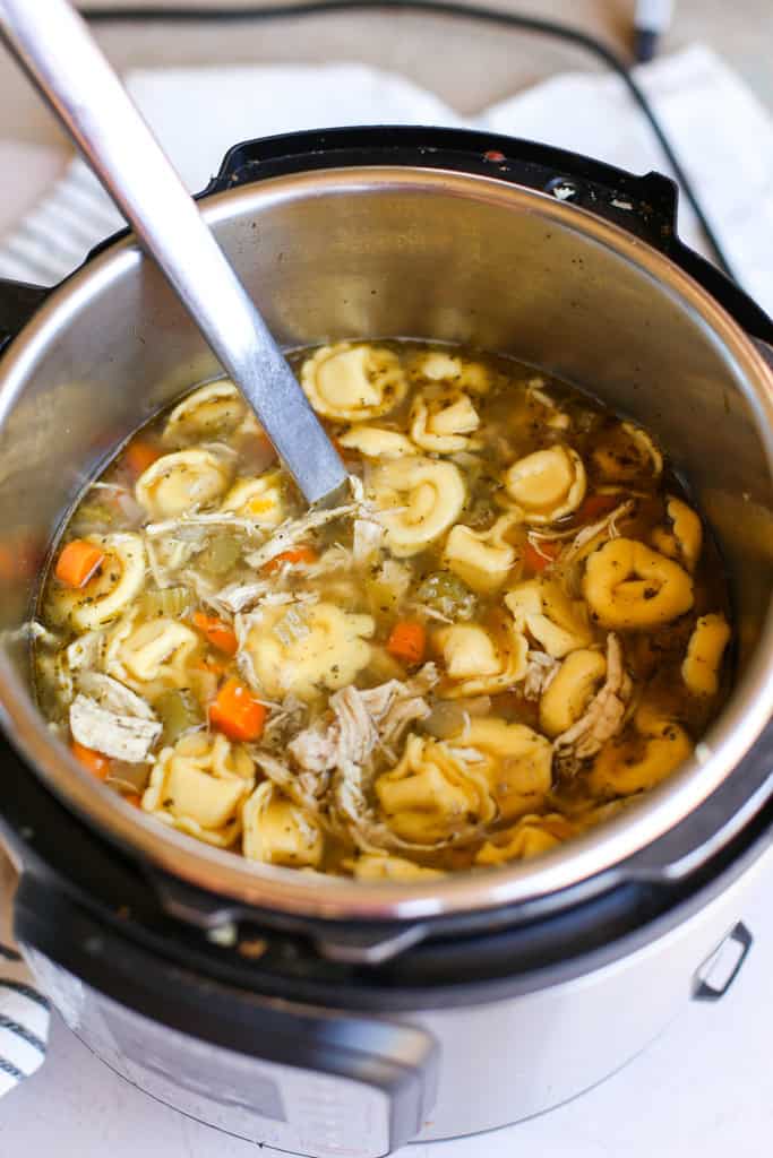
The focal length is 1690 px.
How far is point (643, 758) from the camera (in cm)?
47.3
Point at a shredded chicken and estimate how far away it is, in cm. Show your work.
Position in the image: (595, 716)
Edges: (565, 775), (621, 647)
Size in the image = √((621 - 565)² + (775 - 647)²) = 140 px
Physical size ≈ 4.0 cm
Depth = focal length · physical size / size in the image = 1690 · 4.0 / 140 = 48.3 cm
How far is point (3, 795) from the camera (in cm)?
41.3
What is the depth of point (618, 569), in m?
0.516
